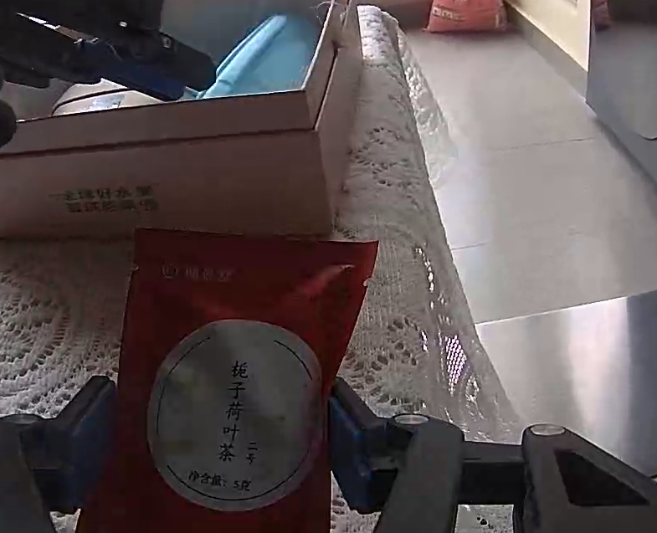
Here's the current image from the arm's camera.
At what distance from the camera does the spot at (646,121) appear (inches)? about 38.2 inches
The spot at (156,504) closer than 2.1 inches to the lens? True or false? false
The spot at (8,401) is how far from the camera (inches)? about 8.6 inches
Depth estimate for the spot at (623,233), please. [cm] about 106.2 centimetres
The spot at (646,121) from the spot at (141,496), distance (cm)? about 108.2 centimetres
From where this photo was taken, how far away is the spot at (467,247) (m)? about 1.095 metres
